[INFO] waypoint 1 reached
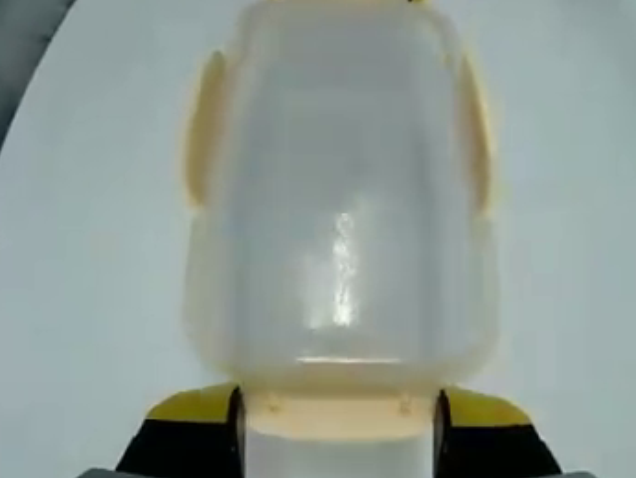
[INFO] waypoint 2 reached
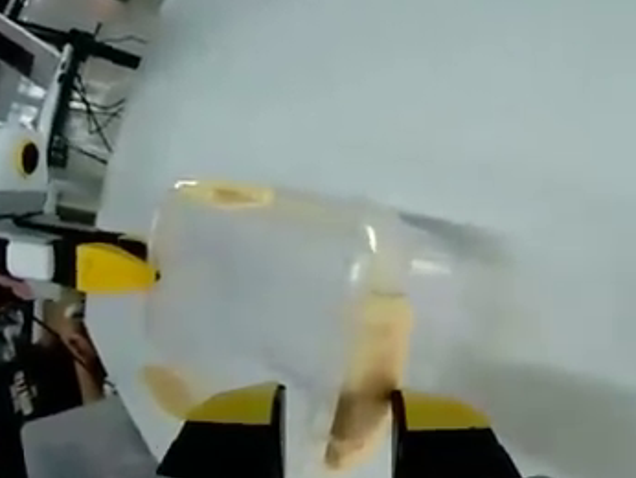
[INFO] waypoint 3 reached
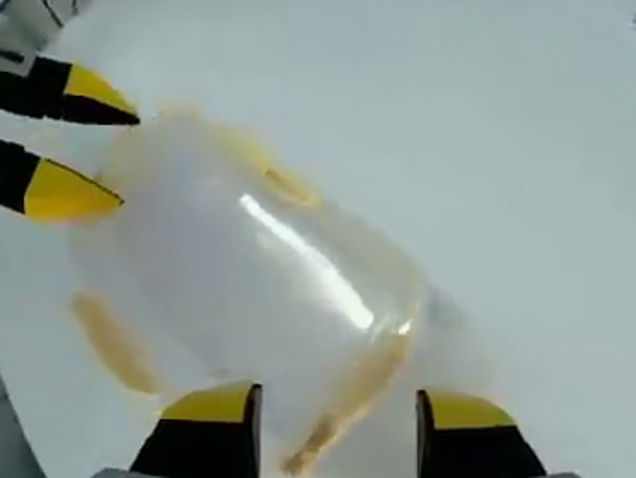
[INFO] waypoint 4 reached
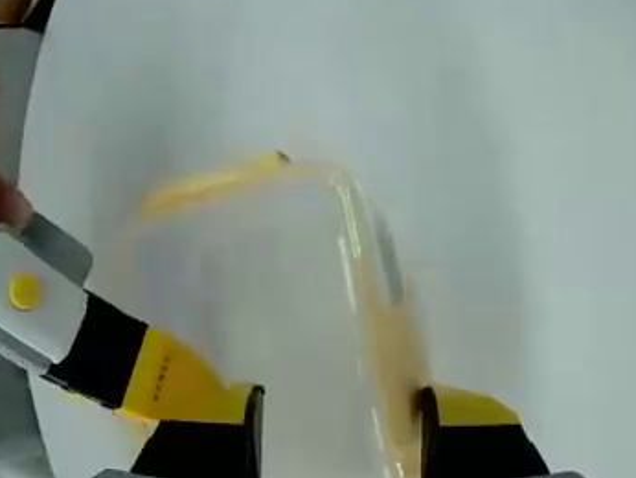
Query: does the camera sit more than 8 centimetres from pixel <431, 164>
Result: yes
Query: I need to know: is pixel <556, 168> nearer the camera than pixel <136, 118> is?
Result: yes
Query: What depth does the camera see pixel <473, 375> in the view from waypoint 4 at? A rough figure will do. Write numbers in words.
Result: eighteen centimetres
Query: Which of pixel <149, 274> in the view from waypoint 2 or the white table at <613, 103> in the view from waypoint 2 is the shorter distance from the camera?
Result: the white table at <613, 103> in the view from waypoint 2
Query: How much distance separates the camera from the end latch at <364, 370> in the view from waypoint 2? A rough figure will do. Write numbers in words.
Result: twelve centimetres
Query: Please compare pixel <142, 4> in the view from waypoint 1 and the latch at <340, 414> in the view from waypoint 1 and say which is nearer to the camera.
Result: the latch at <340, 414> in the view from waypoint 1
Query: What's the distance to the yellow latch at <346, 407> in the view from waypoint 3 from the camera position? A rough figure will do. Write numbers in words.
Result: nineteen centimetres
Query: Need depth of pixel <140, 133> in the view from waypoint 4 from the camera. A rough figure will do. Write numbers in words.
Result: twenty-four centimetres
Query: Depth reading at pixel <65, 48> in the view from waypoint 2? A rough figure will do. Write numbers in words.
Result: fifty-four centimetres
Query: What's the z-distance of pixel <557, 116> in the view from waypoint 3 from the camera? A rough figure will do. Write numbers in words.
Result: twenty centimetres
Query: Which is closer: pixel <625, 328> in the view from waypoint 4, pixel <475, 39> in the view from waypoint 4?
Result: pixel <625, 328> in the view from waypoint 4
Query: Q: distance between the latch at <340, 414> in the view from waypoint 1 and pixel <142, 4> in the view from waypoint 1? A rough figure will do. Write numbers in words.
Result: thirty-five centimetres
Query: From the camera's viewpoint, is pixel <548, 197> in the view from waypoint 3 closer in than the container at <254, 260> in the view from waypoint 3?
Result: yes
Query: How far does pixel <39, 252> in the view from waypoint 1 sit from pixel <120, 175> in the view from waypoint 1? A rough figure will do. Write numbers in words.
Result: eight centimetres
